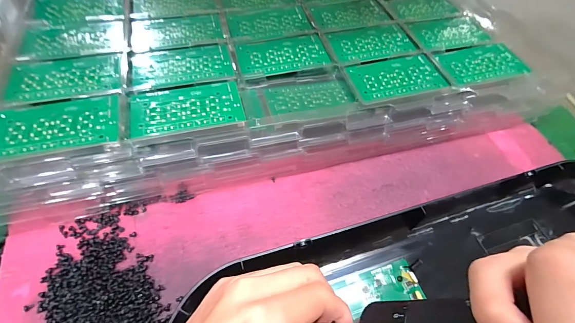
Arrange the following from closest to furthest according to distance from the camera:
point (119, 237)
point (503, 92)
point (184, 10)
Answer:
point (119, 237), point (503, 92), point (184, 10)

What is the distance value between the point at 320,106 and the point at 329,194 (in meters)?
0.098

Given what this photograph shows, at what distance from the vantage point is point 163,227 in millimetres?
300

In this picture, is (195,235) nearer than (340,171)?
Yes

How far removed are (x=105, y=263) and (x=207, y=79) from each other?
0.205 meters

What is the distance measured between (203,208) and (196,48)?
0.189 meters

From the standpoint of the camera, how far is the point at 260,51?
36.7 centimetres

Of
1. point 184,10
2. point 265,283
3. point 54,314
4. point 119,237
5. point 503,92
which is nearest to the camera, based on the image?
point 265,283

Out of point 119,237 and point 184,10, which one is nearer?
point 119,237

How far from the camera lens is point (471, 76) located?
361 millimetres

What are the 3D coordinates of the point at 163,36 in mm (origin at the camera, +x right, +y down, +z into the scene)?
(-151, -151, 367)

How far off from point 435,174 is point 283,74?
214 mm

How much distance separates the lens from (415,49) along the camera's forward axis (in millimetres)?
383

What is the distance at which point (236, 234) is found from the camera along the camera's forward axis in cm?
30.5

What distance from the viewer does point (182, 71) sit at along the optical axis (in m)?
0.334

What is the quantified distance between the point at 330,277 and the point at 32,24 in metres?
0.441

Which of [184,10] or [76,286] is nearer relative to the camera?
[76,286]

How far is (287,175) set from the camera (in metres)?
0.345

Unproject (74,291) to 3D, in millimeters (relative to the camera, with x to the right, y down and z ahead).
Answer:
(-177, 109, 252)

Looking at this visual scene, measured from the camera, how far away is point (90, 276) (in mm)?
263

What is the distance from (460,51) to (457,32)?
0.152 feet

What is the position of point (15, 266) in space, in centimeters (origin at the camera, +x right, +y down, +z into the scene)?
(-24.1, 9.3, 26.9)

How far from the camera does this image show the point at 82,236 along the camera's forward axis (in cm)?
28.9
